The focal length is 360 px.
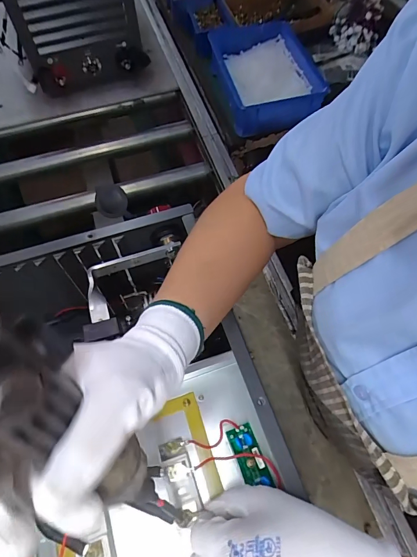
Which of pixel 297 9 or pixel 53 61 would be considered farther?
pixel 297 9

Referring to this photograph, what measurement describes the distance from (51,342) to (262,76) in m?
0.935

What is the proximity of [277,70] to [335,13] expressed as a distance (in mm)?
336

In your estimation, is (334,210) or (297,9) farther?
(297,9)

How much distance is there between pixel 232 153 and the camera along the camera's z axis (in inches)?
33.57

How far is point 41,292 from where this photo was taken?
1.572 feet

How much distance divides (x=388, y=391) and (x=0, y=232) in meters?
0.805

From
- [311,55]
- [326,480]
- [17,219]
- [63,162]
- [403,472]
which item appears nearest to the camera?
[403,472]

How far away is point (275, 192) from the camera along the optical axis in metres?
0.306

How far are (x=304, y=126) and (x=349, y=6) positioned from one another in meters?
1.058

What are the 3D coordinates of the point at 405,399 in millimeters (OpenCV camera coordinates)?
(133, 82, 241)

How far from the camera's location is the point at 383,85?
0.729 feet

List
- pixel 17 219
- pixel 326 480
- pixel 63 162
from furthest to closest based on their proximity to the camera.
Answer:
pixel 63 162 → pixel 17 219 → pixel 326 480

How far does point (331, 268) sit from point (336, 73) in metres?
0.925

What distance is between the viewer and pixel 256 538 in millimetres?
237

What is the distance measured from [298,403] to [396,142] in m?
0.454

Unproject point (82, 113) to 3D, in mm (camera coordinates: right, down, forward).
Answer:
(-333, -437, 945)

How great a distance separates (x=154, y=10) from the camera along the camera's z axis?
4.058 ft

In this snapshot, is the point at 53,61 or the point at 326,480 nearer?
the point at 326,480

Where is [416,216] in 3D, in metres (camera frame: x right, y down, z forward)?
(0.129, -0.038, 0.222)

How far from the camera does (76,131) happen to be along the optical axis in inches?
39.60

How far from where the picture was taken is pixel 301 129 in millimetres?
308

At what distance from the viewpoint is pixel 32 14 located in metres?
0.780
